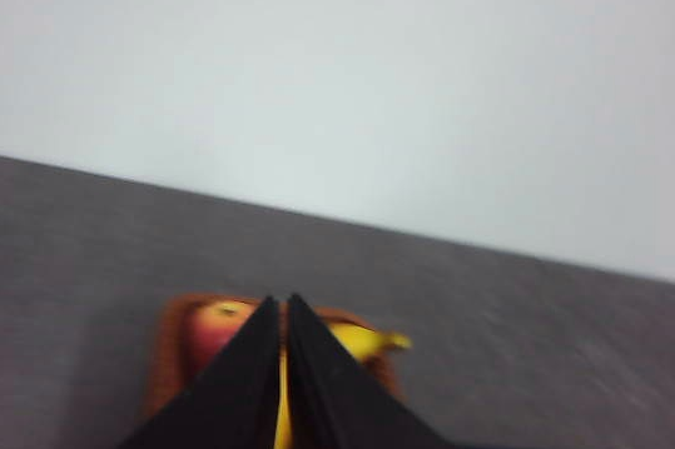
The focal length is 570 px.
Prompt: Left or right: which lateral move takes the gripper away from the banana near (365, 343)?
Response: left

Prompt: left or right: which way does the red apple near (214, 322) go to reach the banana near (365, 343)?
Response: right

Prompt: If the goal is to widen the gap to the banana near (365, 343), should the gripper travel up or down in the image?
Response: up

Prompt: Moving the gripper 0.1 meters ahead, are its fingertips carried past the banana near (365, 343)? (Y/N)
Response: N

